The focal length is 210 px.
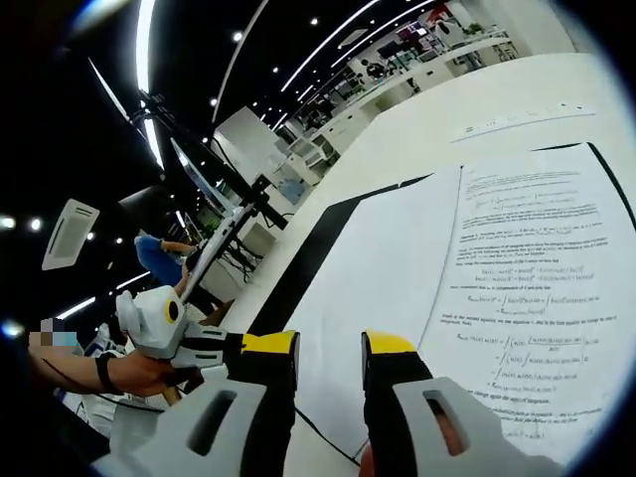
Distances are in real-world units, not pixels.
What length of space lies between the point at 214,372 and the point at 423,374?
20.2 centimetres

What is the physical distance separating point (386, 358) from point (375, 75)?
225.94 inches

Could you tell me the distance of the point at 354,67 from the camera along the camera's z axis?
3.864 m

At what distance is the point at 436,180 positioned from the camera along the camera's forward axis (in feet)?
0.748

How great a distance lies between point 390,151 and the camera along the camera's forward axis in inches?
16.58

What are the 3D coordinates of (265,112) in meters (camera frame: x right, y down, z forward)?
(-1.574, -3.424, 4.584)

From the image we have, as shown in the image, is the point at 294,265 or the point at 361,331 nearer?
the point at 361,331

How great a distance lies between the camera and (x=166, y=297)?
174mm

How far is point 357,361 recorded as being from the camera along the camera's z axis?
0.148 meters

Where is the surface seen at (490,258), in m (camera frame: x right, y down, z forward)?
(0.119, 0.011, 0.118)

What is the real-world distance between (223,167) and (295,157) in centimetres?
294.3

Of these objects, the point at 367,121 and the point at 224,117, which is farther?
the point at 224,117

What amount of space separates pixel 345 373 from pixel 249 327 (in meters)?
0.241

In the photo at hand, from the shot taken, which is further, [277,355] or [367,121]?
[367,121]

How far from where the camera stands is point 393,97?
2600mm

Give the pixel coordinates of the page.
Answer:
[537,269]

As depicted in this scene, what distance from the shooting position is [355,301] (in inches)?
7.91

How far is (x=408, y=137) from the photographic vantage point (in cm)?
40.4
